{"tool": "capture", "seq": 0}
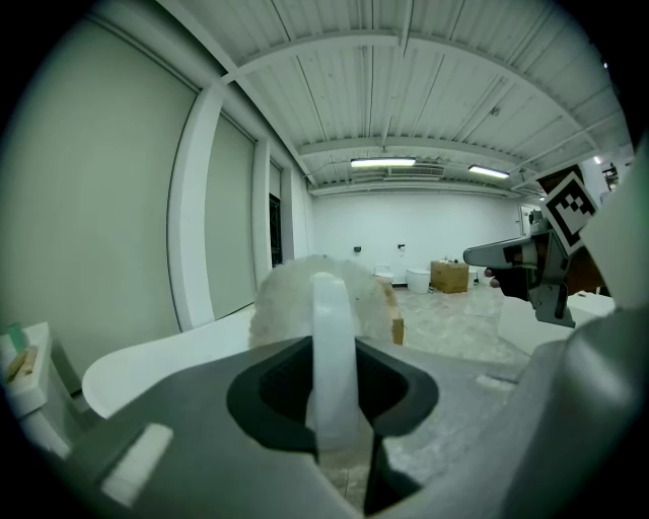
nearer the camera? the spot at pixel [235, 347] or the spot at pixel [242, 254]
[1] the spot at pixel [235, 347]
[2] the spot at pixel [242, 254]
1
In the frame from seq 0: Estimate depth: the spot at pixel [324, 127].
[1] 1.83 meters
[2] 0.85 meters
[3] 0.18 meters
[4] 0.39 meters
1
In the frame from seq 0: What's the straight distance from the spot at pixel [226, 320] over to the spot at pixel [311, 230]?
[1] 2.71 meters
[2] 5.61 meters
1
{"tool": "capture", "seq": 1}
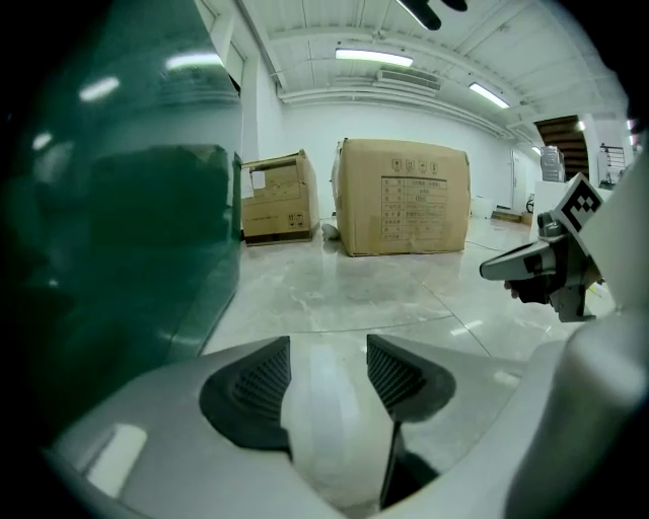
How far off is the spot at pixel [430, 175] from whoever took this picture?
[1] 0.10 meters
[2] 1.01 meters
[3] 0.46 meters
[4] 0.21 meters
3
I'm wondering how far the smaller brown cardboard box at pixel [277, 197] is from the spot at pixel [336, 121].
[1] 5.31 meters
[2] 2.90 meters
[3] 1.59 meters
2
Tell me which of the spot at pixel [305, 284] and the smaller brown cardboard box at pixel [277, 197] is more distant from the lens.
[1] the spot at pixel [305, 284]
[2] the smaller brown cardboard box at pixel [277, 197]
2
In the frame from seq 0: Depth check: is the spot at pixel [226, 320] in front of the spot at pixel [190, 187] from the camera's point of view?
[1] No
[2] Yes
1
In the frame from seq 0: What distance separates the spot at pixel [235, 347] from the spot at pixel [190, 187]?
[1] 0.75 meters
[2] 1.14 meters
2
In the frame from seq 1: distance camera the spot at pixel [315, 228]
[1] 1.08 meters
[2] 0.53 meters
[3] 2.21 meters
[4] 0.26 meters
1
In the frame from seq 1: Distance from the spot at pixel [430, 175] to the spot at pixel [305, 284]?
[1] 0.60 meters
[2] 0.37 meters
1
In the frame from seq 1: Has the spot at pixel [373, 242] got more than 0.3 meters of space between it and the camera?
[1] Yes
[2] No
1
